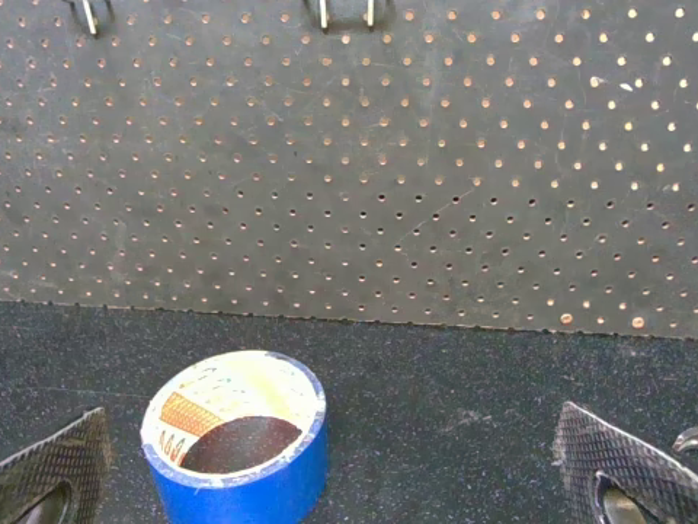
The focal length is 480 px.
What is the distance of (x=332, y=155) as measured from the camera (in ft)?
1.067

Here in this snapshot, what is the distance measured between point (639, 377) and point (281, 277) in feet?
0.855

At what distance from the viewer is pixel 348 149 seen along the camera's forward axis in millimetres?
323

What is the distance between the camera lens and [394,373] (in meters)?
0.328

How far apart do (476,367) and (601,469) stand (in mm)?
256

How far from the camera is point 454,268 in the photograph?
0.352 metres

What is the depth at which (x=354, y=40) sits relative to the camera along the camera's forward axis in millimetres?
293

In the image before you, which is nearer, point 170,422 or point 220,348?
point 170,422

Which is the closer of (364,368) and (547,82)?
(547,82)

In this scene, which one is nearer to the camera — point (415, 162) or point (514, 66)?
point (514, 66)

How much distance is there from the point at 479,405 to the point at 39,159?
359mm

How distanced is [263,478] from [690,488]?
173 millimetres

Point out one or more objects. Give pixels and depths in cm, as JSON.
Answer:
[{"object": "blue tape roll", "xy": [237, 438], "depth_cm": 28.0}]

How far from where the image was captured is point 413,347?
0.352 metres

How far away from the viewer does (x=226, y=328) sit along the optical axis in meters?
0.374

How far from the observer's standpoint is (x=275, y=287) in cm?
37.4

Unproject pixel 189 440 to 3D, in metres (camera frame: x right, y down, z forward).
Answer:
(-0.091, 0.101, 0.266)

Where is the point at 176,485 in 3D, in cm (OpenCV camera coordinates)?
(-7.5, 9.8, 20.4)
